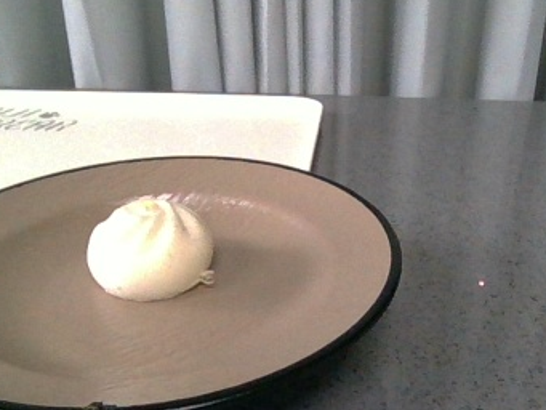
Q: So how far away from us is point <322, 98> in this picture, in inches? A rough figure will do. Don't use digits.
A: Twenty-seven inches.
Q: So how far away from us is point <202, 245> in this picture, in inches? A rough figure will do. Don't use digits.
A: Twelve inches.
Q: So how far away from us is point <268, 47> in this picture, in inches? A rough figure will do. Don't use digits.
A: Twenty-seven inches.
Q: So how far away from us is point <104, 394> in this picture, in inches? A rough figure will do. Don't use digits.
A: Eight inches.
Q: So how far away from us is point <205, 289> in this picture, in inches? A rough figure will do. Don't use digits.
A: Twelve inches.
Q: So how far away from us is point <428, 268> in this picture, in inches? A rough figure will do. Don't use digits.
A: Fourteen inches.
